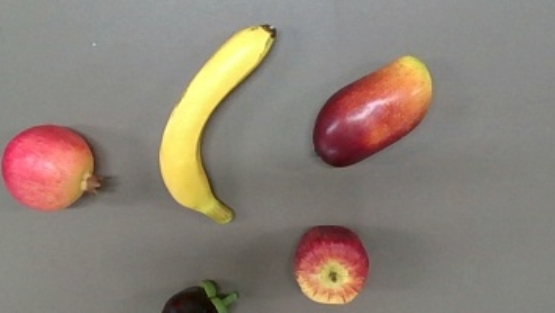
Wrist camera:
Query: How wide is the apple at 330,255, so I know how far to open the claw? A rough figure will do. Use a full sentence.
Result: The apple at 330,255 has a width of 7 centimeters.
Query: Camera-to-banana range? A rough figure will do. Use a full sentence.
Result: The distance from the camera to the banana is 53 centimeters.
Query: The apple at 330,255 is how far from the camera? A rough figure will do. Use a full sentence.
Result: Along the camera's viewing axis, the apple at 330,255 is 54 centimeters out.
